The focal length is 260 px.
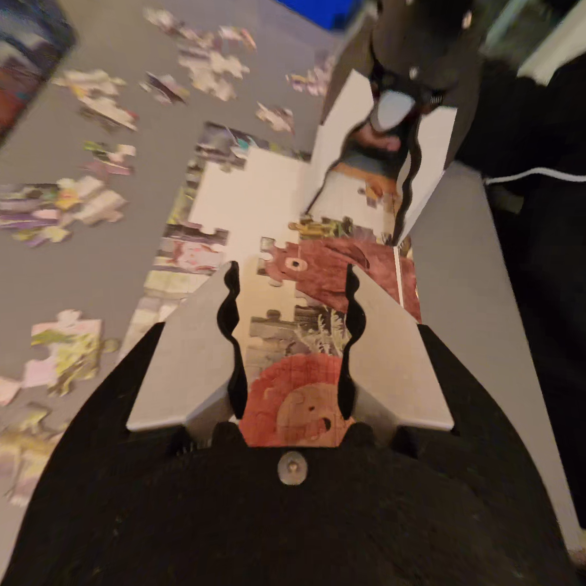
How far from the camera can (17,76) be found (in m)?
0.193

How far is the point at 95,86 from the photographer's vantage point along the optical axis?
0.227 metres

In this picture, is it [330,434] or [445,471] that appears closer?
[445,471]

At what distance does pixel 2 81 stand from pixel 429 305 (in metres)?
0.367

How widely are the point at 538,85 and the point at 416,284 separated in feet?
0.969

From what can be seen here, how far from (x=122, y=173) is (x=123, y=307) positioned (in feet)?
0.362

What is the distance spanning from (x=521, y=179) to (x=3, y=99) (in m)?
0.511

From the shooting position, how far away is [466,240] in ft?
0.920

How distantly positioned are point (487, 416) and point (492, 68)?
15.84 inches

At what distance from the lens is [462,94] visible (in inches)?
7.12

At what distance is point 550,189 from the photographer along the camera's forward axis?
0.886ft

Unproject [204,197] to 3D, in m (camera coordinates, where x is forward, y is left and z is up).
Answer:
(0.213, 0.072, 0.079)

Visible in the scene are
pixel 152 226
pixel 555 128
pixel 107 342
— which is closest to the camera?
pixel 107 342

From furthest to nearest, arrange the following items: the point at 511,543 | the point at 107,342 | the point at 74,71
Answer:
the point at 74,71 > the point at 107,342 > the point at 511,543

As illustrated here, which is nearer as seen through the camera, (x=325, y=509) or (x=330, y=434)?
(x=325, y=509)

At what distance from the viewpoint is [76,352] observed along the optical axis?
0.491 ft

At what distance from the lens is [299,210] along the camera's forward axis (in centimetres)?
23.4

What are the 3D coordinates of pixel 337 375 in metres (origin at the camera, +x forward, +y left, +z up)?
(0.184, -0.032, -0.059)

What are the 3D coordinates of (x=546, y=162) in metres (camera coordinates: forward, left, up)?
(0.295, -0.297, 0.152)

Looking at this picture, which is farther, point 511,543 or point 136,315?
point 136,315

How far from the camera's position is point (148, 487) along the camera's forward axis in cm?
4.8

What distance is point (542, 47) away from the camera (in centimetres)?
204.4

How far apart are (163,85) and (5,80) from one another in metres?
0.112
